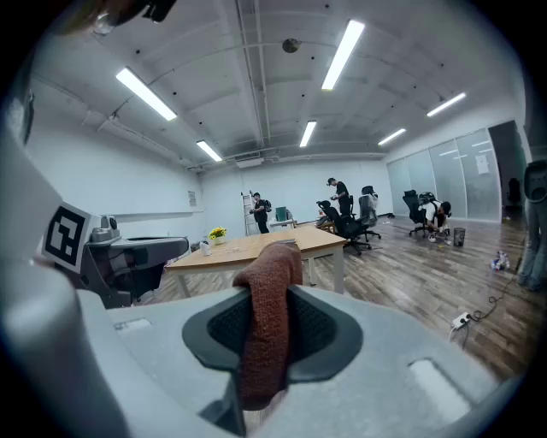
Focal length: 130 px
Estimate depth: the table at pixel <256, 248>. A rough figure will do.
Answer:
90 cm
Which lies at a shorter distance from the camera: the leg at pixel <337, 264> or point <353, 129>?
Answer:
the leg at pixel <337, 264>
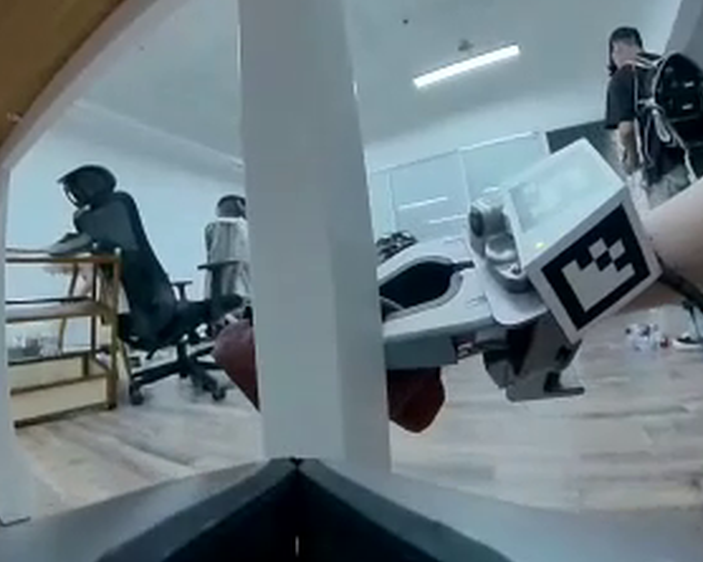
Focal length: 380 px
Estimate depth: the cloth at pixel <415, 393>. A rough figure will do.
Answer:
26 cm
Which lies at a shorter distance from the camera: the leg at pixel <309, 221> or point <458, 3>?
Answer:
the leg at pixel <309, 221>
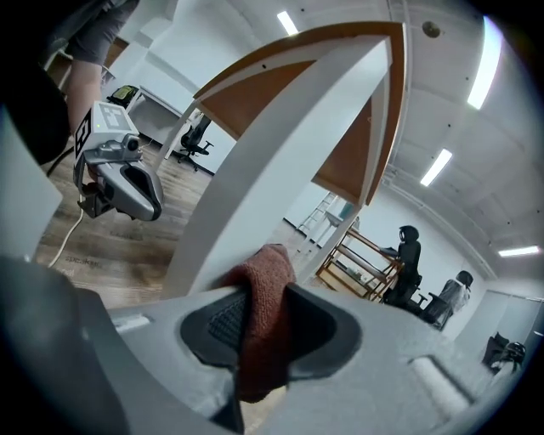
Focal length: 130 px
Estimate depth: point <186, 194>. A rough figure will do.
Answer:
107 cm
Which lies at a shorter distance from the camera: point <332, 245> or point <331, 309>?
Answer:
point <331, 309>
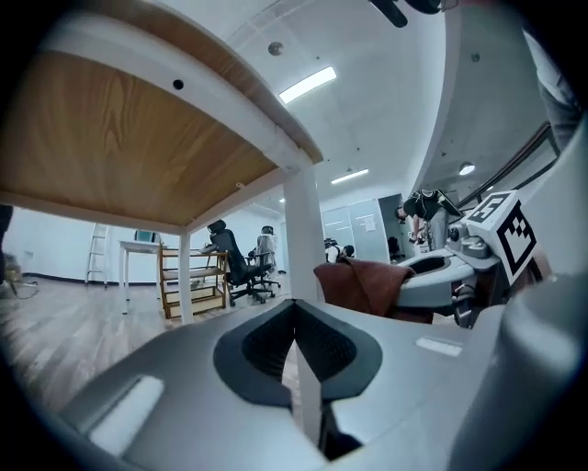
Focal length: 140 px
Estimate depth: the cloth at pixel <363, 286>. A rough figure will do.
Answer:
13 cm
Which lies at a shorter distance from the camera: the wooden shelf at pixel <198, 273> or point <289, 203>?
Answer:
point <289, 203>
